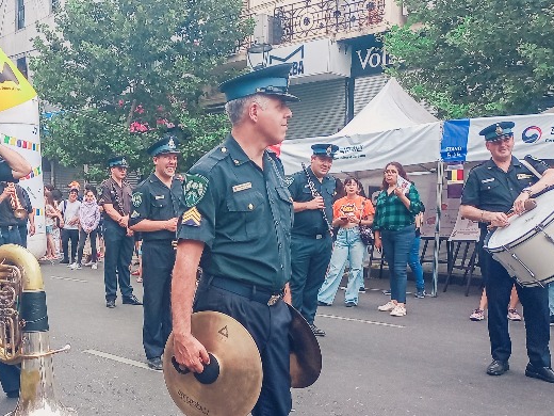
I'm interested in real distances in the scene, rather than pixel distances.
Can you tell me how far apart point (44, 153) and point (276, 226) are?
17.4 meters

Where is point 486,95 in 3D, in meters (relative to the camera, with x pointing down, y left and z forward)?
(-1.97, -3.67, 12.36)

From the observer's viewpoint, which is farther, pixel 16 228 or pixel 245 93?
pixel 16 228

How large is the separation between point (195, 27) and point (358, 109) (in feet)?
16.0

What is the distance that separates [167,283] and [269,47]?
11.9 metres

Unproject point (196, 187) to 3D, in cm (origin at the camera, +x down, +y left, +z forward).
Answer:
(-9, 35, 299)

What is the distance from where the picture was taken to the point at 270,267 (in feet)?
10.0

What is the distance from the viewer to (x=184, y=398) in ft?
9.68

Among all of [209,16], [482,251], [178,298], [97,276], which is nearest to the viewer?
[178,298]

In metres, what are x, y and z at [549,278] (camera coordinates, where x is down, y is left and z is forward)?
(0.52, -2.01, 5.22)

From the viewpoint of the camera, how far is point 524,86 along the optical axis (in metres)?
11.7

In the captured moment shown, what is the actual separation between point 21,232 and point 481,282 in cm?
738

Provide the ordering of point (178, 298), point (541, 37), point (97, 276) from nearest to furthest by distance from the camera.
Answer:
1. point (178, 298)
2. point (541, 37)
3. point (97, 276)

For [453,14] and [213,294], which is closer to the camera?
[213,294]

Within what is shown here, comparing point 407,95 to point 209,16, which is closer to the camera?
point 407,95

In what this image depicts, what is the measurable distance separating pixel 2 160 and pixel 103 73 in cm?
1356

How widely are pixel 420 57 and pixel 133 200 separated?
8.25m

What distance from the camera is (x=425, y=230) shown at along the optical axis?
12.3 meters

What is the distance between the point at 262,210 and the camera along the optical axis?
3.08 metres

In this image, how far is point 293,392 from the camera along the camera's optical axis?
529cm

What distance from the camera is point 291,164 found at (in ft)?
39.6

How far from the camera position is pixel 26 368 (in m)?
3.74

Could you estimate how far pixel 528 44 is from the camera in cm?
1117
